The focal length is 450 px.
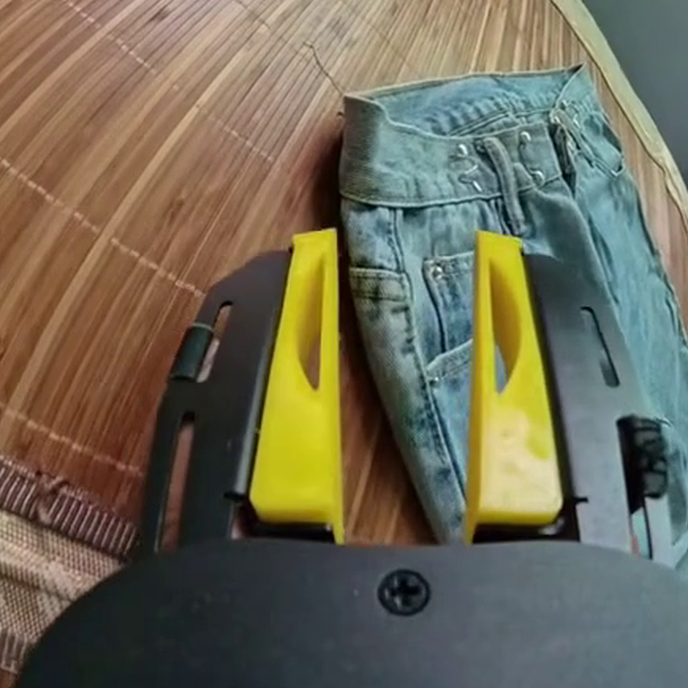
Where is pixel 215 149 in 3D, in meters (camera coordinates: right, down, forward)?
(-0.051, -0.073, 0.158)

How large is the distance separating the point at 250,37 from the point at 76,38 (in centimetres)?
7.7

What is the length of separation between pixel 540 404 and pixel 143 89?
0.164 meters

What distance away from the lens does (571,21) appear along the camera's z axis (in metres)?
0.475

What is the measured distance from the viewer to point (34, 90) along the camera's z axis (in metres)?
0.116

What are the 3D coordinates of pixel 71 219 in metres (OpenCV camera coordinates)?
(-0.090, -0.036, 0.129)

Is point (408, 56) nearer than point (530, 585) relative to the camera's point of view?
No

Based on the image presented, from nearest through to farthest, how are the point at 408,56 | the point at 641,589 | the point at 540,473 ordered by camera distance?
the point at 641,589 < the point at 540,473 < the point at 408,56

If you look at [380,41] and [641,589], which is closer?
[641,589]

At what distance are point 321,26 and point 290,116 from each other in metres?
0.062

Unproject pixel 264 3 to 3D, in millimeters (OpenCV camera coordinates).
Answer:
(-43, -156, 168)

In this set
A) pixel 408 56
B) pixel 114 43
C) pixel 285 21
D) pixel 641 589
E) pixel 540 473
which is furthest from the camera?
pixel 408 56

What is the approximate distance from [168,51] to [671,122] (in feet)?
6.043

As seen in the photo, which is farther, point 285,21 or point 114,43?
point 285,21

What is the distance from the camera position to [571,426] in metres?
0.072

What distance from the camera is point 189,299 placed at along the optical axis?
0.155 m

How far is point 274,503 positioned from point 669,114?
1.872 metres

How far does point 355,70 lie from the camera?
202 millimetres

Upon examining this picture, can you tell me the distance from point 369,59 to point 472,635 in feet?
0.818

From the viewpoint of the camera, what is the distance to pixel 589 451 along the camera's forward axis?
0.225 feet

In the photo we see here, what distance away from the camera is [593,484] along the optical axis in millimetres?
66

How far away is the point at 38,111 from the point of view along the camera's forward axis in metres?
0.118

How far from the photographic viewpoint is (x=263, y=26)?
0.168 meters
